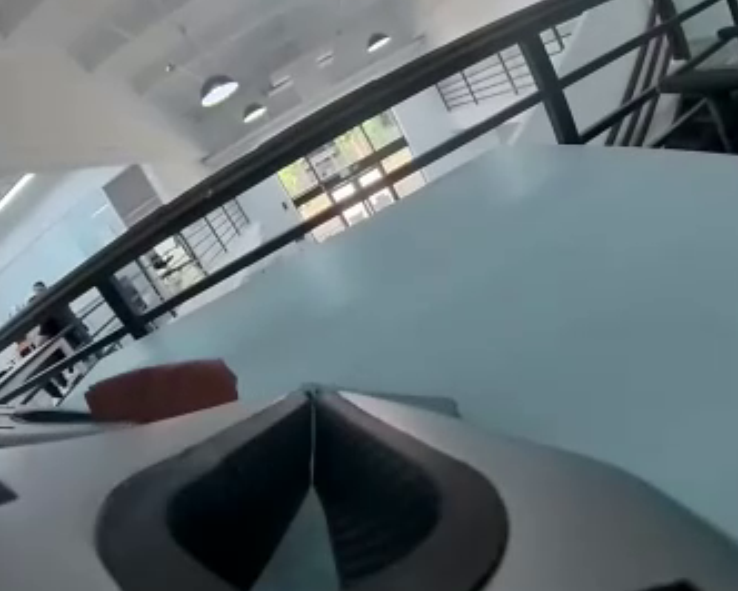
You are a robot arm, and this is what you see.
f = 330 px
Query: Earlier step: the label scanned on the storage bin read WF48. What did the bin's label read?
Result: WF48
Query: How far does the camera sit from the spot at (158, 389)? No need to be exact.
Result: 0.2 m
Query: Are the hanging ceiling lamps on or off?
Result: They are on
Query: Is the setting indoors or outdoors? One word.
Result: Indoors
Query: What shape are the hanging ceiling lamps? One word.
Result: Dome
